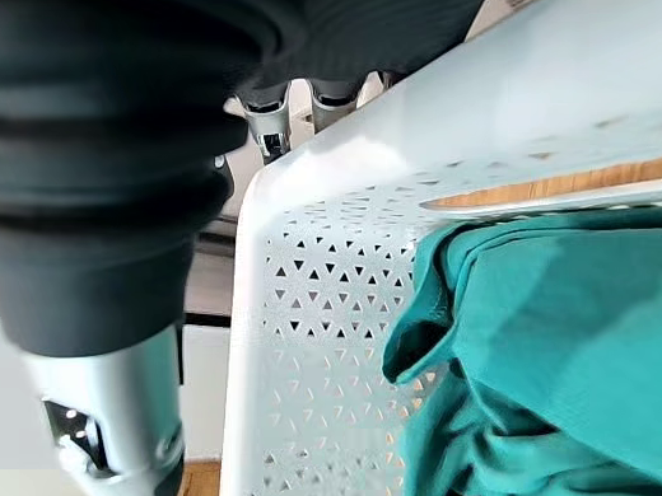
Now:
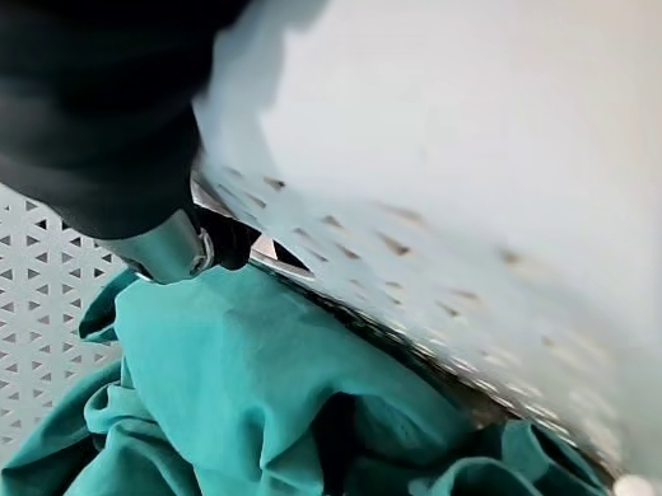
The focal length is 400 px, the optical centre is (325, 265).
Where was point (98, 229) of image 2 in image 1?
on the gripper
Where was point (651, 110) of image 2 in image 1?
out of view
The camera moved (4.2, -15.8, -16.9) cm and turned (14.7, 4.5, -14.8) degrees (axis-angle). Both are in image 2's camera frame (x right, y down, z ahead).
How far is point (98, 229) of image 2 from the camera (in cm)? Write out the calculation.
Same point in image 1: it moves with the camera, so can't triangulate
Depth ≈ 9.3 cm
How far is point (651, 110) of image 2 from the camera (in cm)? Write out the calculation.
Same point in image 1: out of view, so can't triangulate
Depth ≈ 4.0 cm
